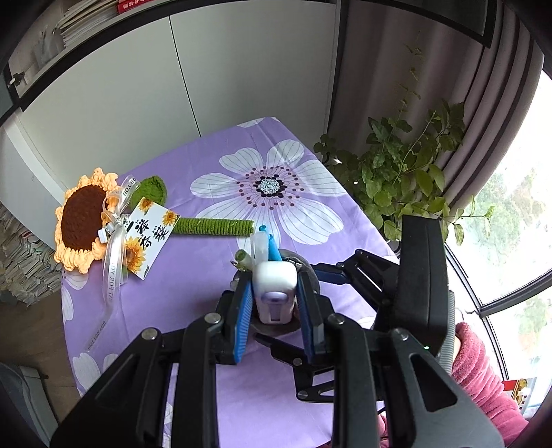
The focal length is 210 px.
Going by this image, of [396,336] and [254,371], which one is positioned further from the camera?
[254,371]

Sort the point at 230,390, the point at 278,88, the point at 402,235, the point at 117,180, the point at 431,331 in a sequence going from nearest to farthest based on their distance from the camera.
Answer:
the point at 431,331
the point at 402,235
the point at 230,390
the point at 117,180
the point at 278,88

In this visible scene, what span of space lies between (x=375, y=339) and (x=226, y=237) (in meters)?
0.257

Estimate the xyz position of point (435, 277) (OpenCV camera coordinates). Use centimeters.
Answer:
(7.6, 2.5, 7.8)

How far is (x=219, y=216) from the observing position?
31.9cm

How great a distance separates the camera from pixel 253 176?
0.357 metres

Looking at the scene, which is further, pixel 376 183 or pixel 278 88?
pixel 278 88

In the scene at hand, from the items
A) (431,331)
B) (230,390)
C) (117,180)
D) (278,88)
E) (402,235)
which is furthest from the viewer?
(278,88)

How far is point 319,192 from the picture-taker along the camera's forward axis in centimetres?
33.9

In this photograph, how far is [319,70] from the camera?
0.611 meters

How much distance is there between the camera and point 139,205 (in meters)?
0.289

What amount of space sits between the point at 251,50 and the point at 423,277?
676 millimetres

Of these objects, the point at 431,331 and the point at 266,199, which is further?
the point at 266,199

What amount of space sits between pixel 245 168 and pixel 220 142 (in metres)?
0.112

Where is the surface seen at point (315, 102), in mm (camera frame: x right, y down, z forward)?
(151, -490, 731)

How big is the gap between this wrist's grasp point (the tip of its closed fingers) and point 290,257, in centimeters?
5.5

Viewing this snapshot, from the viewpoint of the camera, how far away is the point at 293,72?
1.910 feet

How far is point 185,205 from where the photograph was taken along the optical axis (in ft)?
1.084

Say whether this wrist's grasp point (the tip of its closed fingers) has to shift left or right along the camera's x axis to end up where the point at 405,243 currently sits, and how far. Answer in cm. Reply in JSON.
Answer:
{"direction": "right", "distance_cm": 7.0}

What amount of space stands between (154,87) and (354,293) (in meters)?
0.659

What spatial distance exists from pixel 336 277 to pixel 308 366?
9.3cm

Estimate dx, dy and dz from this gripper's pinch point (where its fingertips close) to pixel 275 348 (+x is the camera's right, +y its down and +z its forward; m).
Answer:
(-0.001, 0.064, 0.020)

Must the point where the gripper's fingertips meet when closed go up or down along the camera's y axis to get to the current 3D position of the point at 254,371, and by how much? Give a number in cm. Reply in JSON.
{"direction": "down", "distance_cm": 13.7}

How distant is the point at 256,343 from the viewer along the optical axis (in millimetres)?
224

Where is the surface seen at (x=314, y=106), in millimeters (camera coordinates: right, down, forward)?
(151, -478, 749)

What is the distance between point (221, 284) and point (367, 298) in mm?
181

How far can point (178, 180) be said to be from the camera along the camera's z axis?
0.362 meters
